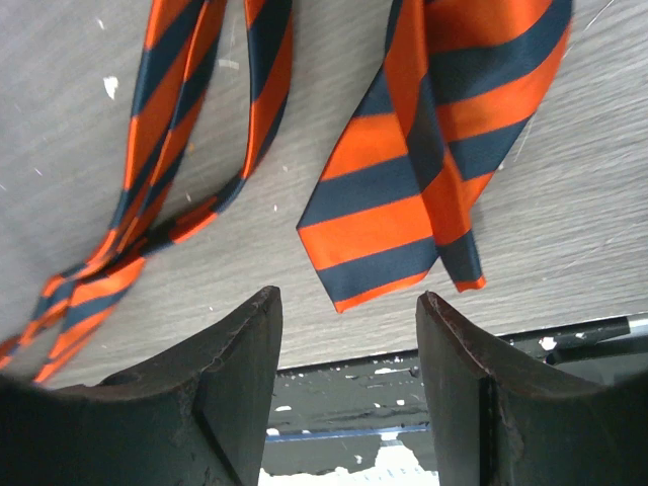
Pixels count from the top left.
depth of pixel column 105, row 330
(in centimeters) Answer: around 32.6 cm
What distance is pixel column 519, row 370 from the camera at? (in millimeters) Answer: around 77 mm
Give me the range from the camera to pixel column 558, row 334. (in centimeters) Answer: around 21.5 cm
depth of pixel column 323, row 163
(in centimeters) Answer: around 20.6 cm
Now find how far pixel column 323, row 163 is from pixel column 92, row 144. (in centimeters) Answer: around 12.7 cm
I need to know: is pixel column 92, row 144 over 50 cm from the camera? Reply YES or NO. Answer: NO
